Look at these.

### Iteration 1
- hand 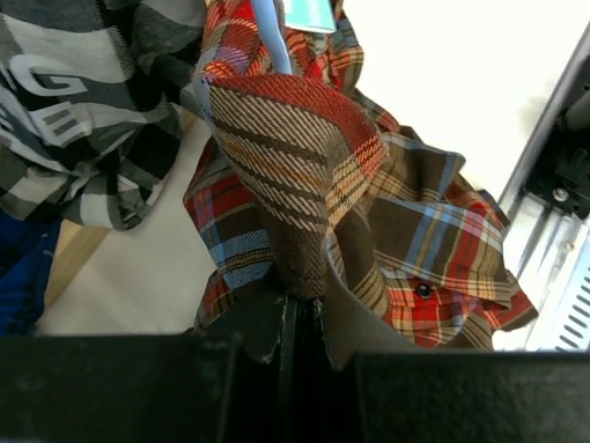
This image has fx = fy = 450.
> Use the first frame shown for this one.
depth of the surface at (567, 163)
453mm
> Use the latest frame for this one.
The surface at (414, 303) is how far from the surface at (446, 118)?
224mm

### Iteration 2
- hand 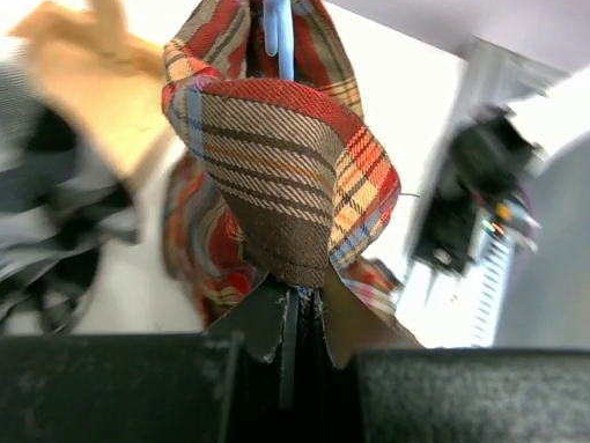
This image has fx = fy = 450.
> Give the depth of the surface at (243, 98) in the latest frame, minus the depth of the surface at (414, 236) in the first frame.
-264mm
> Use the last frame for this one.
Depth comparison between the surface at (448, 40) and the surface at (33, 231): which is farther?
The surface at (448, 40)
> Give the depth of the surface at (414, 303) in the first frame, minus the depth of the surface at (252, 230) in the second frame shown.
255mm
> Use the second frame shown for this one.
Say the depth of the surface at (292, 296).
102mm
